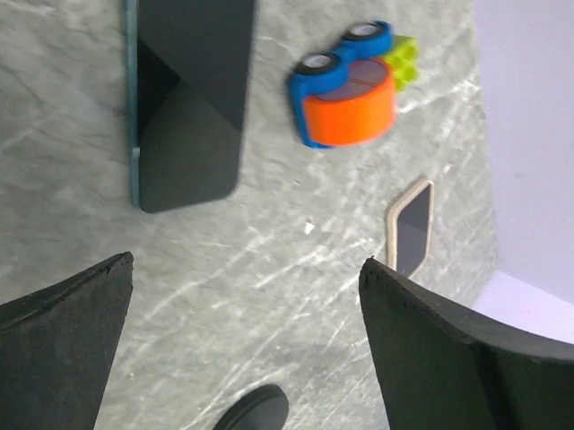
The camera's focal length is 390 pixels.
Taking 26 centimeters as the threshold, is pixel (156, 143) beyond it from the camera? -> No
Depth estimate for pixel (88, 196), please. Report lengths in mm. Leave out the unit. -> 193
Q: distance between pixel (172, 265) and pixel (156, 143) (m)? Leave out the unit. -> 0.087
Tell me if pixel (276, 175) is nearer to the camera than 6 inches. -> No
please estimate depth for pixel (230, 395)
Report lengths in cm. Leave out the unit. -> 36.7
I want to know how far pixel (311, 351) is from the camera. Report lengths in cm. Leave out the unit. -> 45.1
